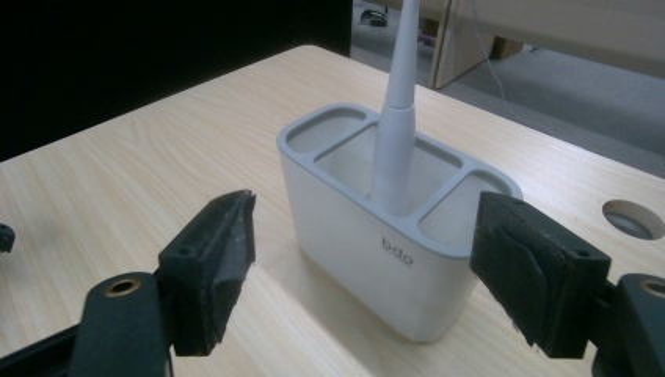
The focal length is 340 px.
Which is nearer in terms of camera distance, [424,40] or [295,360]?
[295,360]

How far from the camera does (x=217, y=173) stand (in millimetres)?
375

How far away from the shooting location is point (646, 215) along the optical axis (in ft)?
1.075

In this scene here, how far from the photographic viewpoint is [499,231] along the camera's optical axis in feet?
0.281

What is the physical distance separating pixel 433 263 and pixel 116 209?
0.317 meters

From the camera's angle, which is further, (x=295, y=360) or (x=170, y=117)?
(x=170, y=117)

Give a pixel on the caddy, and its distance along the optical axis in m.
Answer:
[388,228], 0.174 m

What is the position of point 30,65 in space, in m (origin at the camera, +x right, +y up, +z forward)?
(-0.611, 0.249, 0.687)

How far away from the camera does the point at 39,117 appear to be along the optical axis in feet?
2.396

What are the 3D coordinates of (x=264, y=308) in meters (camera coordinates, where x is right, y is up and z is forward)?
(-0.052, -0.093, 0.262)

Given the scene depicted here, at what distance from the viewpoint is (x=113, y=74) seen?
31.18 inches

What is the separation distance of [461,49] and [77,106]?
5.424ft

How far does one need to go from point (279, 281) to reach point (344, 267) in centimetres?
6.4

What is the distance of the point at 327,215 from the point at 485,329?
0.146 meters

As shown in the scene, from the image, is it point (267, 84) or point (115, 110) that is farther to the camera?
point (115, 110)

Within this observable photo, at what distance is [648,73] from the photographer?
1.212 m

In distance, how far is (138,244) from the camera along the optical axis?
309 millimetres

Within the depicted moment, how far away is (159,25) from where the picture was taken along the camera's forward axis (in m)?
0.828
